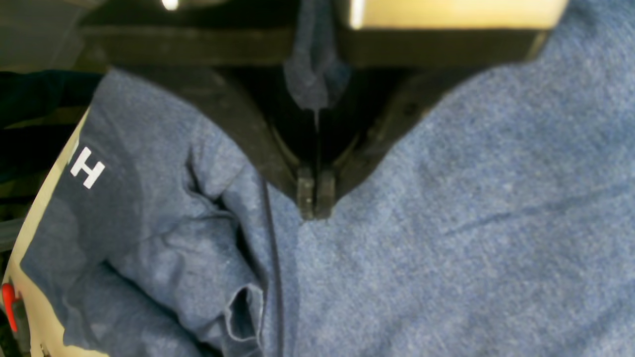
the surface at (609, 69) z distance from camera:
9 cm
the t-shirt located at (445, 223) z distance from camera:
12 cm
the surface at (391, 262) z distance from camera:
14 cm
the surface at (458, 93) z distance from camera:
11 cm
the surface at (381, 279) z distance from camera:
14 cm
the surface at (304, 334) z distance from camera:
16 cm
